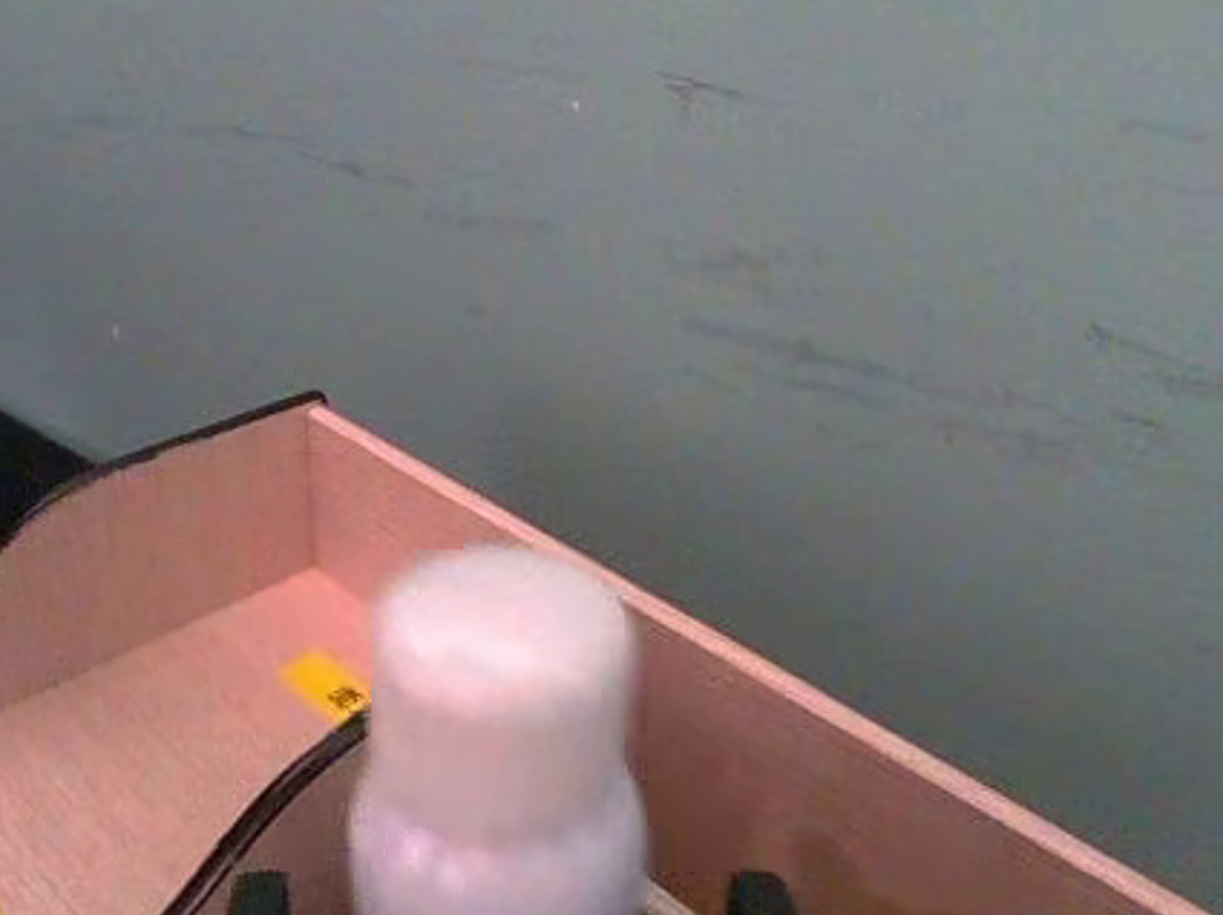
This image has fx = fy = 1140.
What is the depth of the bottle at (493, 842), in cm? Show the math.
Actual span ≈ 4.1 cm
Edge pixels: (352, 848), (646, 837)
Apparent span = √((646 - 352)² + (848 - 837)²) = 294 px
Distance = focal length × actual span / apparent span = 1140 × 4.1 / 294 = 15.9 cm
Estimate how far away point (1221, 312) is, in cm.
22.5
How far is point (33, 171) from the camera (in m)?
0.49
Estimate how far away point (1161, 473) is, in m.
0.25
